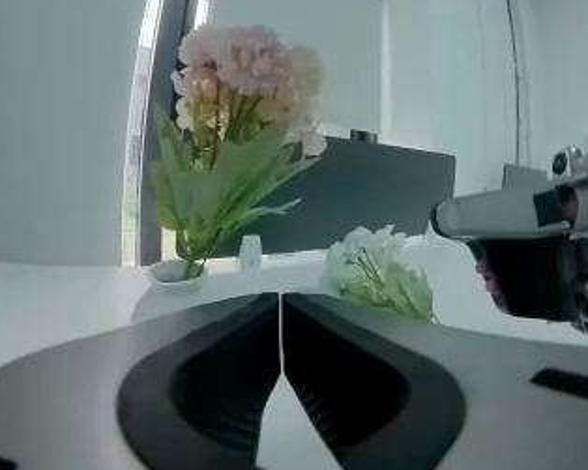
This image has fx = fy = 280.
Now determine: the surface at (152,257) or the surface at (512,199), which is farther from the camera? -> the surface at (152,257)
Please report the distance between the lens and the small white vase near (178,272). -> about 17.0 cm
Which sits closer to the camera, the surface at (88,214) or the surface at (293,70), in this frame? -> the surface at (293,70)
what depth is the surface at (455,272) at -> about 55.7 cm
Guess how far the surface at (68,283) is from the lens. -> about 35.0 cm
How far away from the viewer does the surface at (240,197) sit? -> about 16.3 cm
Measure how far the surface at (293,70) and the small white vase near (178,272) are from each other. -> about 13.9 cm
